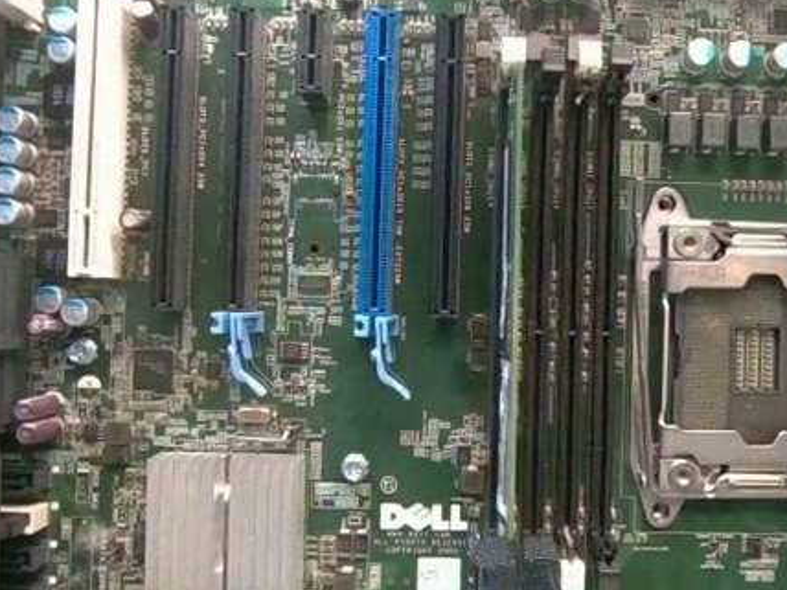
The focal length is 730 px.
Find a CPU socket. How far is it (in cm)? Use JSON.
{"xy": [756, 359], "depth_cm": 22.4}
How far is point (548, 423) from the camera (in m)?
0.221
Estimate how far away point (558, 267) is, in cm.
22.3
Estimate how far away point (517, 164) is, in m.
0.194
